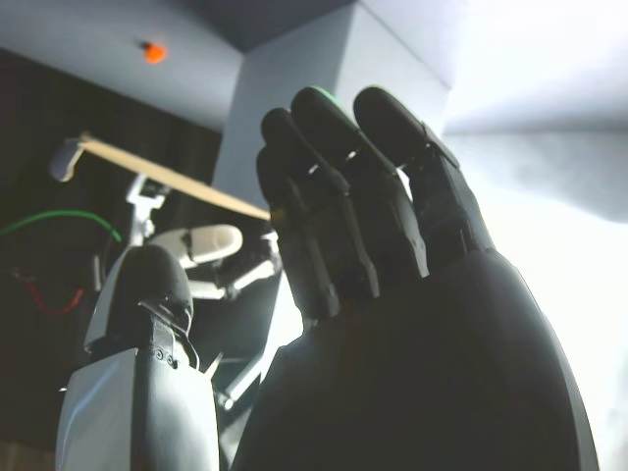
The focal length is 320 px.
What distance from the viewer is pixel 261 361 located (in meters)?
0.653

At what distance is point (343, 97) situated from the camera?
0.772 ft

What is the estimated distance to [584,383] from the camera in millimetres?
289
